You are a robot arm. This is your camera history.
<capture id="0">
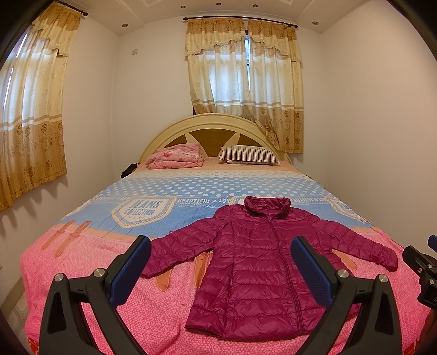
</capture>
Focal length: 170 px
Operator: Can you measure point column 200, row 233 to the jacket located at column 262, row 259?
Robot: 23.1 cm
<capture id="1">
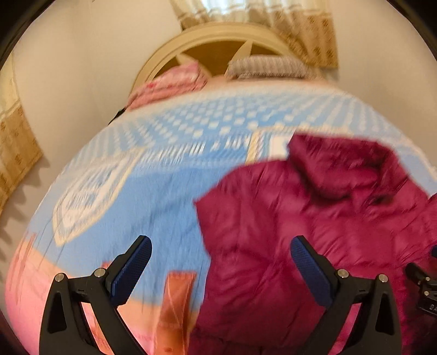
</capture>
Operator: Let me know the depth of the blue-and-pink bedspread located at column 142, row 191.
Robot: 29.8 cm
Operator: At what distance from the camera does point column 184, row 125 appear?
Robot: 50.4 cm
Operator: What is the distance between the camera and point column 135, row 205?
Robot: 27.4 cm
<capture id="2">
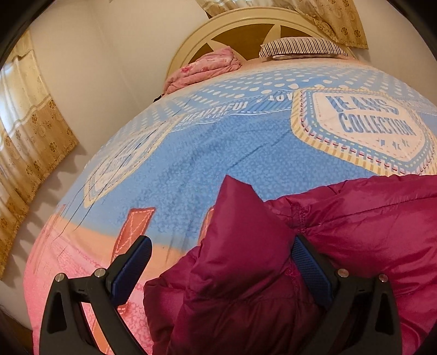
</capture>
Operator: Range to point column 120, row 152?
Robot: 43.7 cm
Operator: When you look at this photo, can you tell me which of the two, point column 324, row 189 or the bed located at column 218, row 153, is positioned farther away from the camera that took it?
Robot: The bed located at column 218, row 153
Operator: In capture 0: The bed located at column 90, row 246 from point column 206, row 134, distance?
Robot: 171.0 cm
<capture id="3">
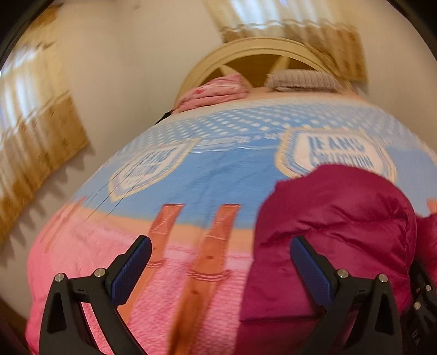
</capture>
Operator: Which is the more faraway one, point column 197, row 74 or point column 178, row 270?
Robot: Point column 197, row 74
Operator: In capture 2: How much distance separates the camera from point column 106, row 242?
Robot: 18.4 cm
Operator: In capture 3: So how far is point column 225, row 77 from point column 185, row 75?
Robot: 49.4 cm
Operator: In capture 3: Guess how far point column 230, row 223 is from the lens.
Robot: 25.4 cm
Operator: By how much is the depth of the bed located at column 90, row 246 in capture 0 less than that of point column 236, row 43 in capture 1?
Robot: 54.4 cm
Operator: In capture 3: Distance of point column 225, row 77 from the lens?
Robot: 130.9 cm
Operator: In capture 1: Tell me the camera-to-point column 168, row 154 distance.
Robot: 38.1 cm
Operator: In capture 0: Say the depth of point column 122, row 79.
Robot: 169.6 cm
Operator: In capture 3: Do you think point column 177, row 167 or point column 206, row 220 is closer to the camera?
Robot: Point column 206, row 220
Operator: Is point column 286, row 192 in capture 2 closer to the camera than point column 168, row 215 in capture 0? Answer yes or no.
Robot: Yes
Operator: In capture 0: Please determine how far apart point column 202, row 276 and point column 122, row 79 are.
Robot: 255.4 cm
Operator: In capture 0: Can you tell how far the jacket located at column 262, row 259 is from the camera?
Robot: 43.4 cm
